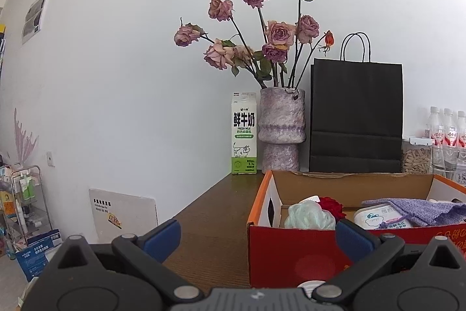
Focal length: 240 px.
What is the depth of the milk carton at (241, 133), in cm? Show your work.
Physical span ≈ 7.0 cm
Endpoints: (231, 133), (256, 133)
Span in pixels = 256 − 231 = 25 px
Distance from the camera = focal length × physical span / span in pixels = 240 × 7.0 / 25 = 67.2 cm
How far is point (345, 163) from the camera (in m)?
0.62
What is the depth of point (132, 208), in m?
0.93
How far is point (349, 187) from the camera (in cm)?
40.9
